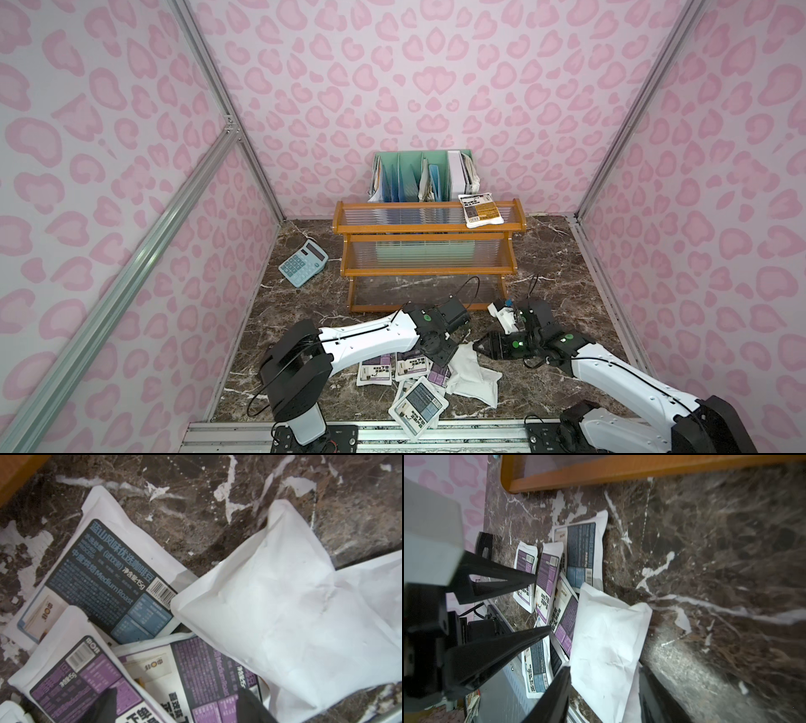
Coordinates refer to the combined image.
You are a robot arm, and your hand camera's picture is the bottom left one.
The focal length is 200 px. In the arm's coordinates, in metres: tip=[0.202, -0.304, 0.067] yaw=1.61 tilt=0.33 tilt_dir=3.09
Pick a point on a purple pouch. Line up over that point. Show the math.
Purple pouch: pixel (83, 687)
Where the gripper would land: (174, 654)
Gap right in the image ≈ -0.063 m
Gap up in the image ≈ -0.021 m
Image right, in the arm's axes = (cos(yaw), sin(yaw)) = (cos(1.61), sin(1.61)) = (-0.039, 0.999)
Image up, in the arm's axes = (-sin(yaw), cos(yaw)) = (-0.999, -0.039)
Move = gap right × image right + gap up × image up = -0.063 × (-0.039, 0.999) + (-0.021) × (-0.999, -0.039) = (0.023, -0.062) m
New position = tip + move = (0.202, -0.304) + (0.023, -0.062) = (0.225, -0.366) m
Distance to move = √(0.023² + (-0.062)²) = 0.066 m
Lined up already (within 0.02 m)? 0.066 ≥ 0.02, so no
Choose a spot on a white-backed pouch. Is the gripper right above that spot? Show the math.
White-backed pouch: pixel (297, 610)
Where the gripper would land: (174, 654)
Gap right in the image ≈ 0.079 m
Gap up in the image ≈ 0.031 m
Image right, in the arm's axes = (cos(yaw), sin(yaw)) = (cos(1.61), sin(1.61)) = (-0.039, 0.999)
Image up, in the arm's axes = (-sin(yaw), cos(yaw)) = (-0.999, -0.039)
Move = gap right × image right + gap up × image up = 0.079 × (-0.039, 0.999) + 0.031 × (-0.999, -0.039) = (-0.034, 0.078) m
New position = tip + move = (0.202, -0.304) + (-0.034, 0.078) = (0.168, -0.226) m
Distance to move = √((-0.034)² + 0.078²) = 0.085 m
Lined up (within 0.02 m)? 0.085 ≥ 0.02, so no
